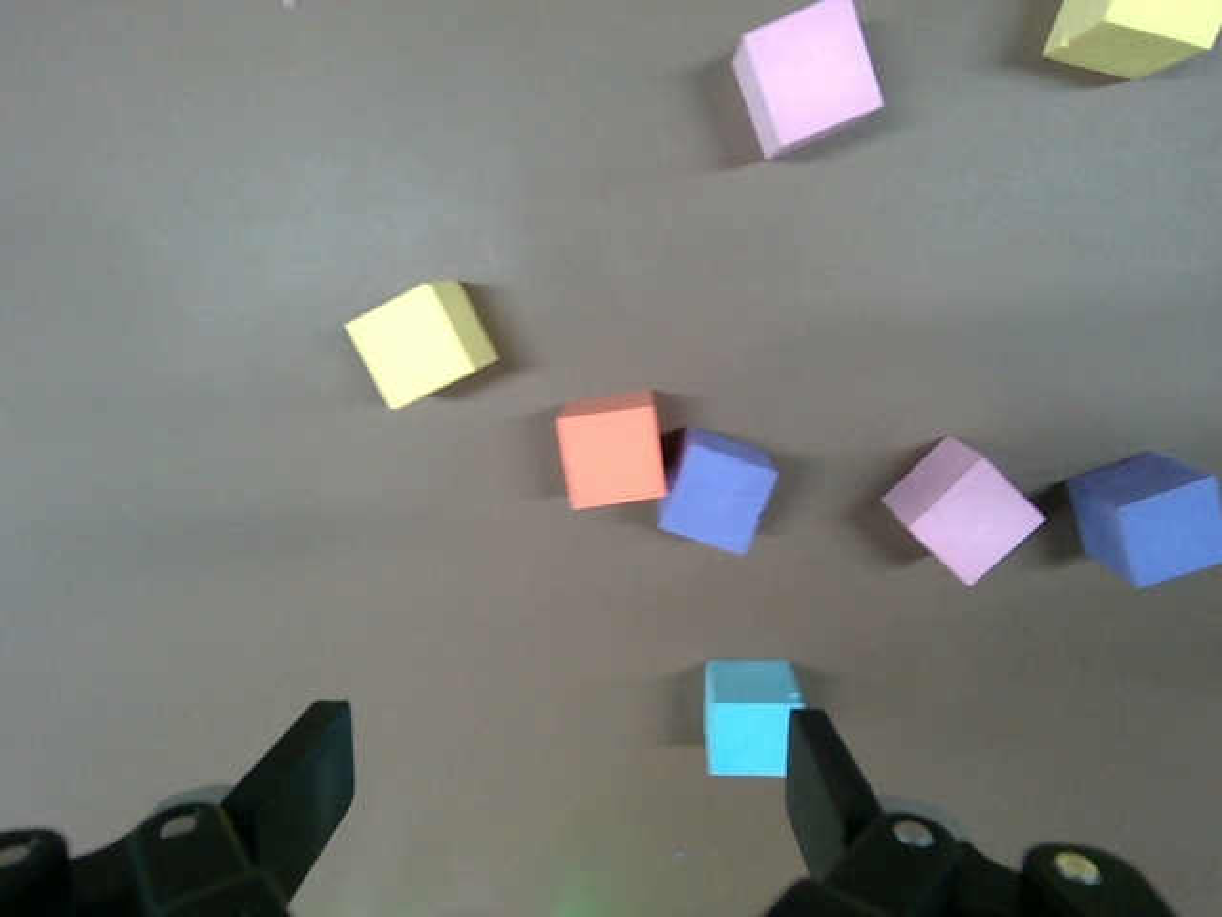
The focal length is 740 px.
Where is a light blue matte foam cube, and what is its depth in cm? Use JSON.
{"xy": [722, 478], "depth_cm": 46.9}
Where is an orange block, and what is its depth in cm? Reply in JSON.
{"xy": [608, 438], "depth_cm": 46.4}
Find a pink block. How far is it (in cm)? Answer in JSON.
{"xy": [957, 505], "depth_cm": 46.2}
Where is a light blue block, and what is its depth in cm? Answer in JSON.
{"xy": [753, 696], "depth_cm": 52.1}
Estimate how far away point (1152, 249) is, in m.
0.476
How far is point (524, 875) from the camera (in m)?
0.628
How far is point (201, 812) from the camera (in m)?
0.108
